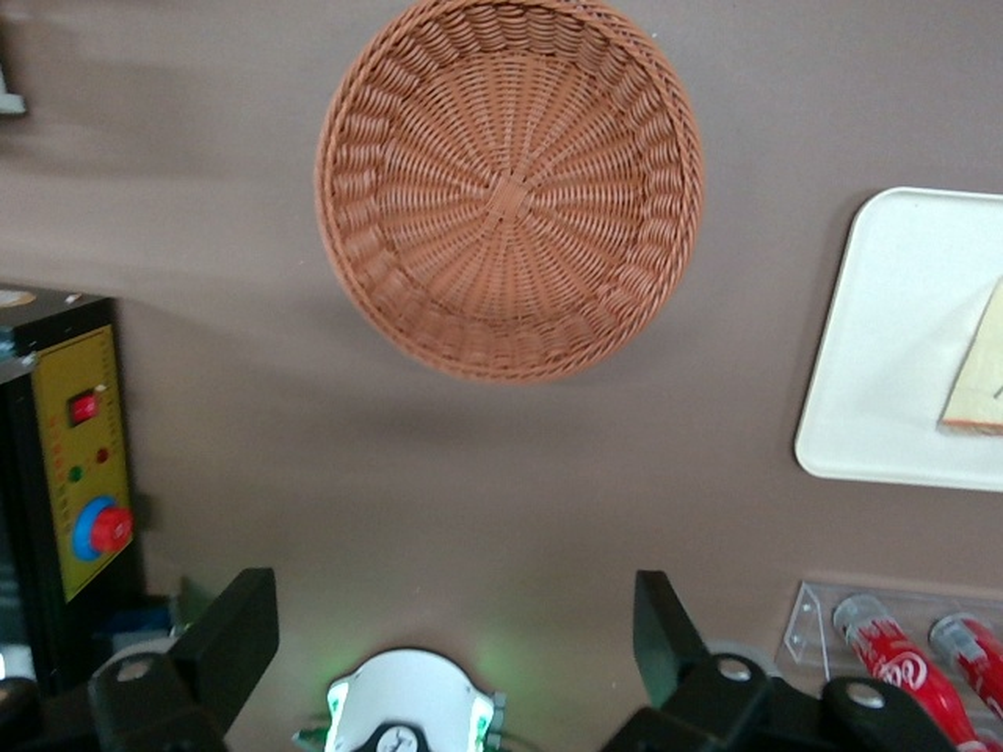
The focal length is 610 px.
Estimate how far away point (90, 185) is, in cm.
51.7
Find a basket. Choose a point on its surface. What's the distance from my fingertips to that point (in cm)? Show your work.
Where the fingertips would meet: pixel (460, 578), depth ~ 16.3 cm
Basket: pixel (510, 163), depth ~ 48.6 cm
Ahead = object depth - fingertip depth = 48.6 - 16.3 = 32.3 cm
Right of the fingertips ~ 1.6 cm
Down from the fingertips ~ -22.9 cm
Distance = sqrt(ahead**2 + right**2 + down**2) = sqrt(32.3**2 + 1.6**2 + (-22.9)**2) = 39.6 cm
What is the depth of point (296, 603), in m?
0.661
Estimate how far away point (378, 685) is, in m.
0.631
